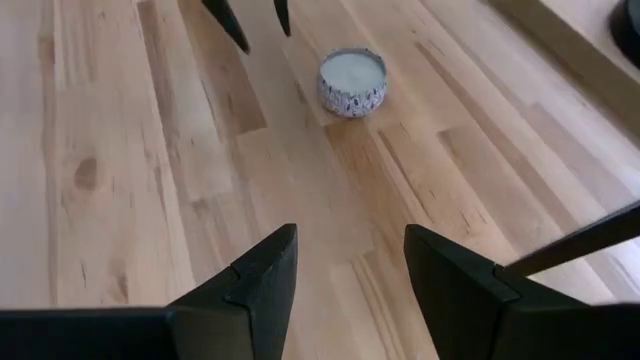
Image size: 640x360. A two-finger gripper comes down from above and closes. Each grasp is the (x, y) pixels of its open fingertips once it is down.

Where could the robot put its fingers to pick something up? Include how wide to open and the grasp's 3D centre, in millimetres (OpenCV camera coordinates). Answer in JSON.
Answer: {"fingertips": [[306, 88], [393, 97]], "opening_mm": 81, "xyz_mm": [22, -81, 301]}

